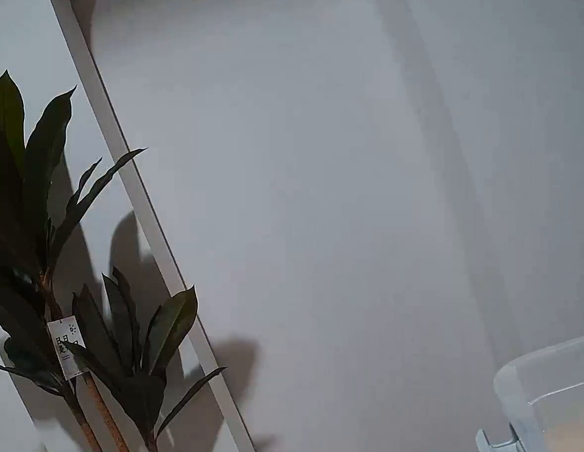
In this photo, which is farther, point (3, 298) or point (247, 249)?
point (247, 249)

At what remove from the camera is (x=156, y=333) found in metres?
1.097

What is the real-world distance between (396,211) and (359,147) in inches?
8.04

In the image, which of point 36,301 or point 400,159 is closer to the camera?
point 36,301

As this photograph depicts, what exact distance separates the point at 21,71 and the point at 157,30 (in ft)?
1.282

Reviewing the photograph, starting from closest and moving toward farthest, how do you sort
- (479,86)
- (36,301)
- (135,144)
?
(36,301) < (479,86) < (135,144)

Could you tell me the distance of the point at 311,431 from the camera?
4.564ft

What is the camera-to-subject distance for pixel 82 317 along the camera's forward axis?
1032 millimetres

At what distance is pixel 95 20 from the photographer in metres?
1.383

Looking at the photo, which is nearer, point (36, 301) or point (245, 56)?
point (36, 301)

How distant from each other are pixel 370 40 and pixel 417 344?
0.869m

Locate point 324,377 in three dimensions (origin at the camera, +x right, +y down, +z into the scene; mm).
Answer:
(99, 439, 1393)

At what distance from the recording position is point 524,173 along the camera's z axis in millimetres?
1239

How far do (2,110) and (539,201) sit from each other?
122.6cm

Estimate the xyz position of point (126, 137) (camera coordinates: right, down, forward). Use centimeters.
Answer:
(-46.1, -26.0, 138.3)

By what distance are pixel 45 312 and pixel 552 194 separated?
1256 mm

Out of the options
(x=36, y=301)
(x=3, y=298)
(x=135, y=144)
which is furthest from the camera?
(x=135, y=144)

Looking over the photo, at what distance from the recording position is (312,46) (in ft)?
4.589

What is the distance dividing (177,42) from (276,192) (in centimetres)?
49.5

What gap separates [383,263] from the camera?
4.595 ft

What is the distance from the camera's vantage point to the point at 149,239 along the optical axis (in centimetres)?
120.4

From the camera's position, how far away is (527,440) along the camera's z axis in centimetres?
22.8

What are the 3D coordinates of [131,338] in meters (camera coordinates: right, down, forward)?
(-0.377, 0.251, 1.087)
